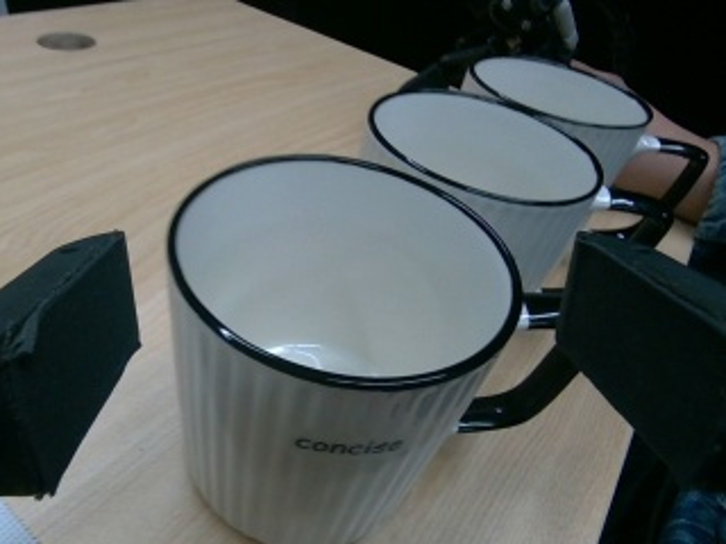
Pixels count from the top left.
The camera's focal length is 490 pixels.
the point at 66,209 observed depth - 256mm
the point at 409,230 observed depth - 163mm
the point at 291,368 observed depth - 94mm
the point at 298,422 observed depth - 102mm
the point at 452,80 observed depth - 401mm
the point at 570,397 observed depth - 233mm
